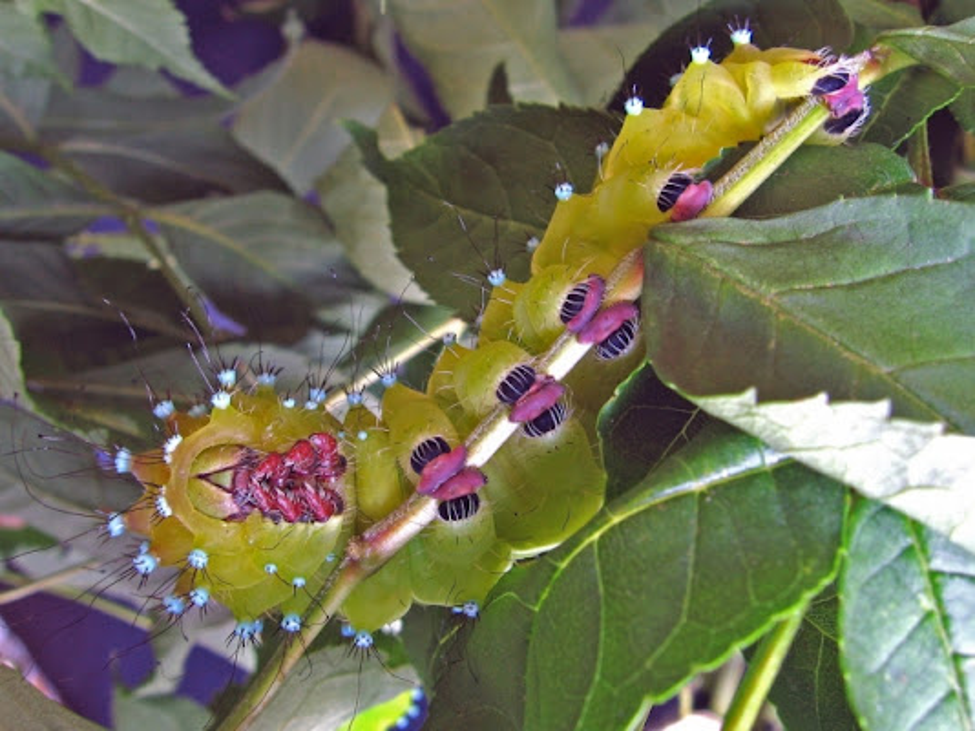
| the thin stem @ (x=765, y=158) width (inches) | 0.1 |
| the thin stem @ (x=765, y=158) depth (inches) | 5.8 |
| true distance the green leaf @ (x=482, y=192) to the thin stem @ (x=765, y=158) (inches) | 1.7 |
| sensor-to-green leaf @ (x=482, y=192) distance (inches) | 7.1 |
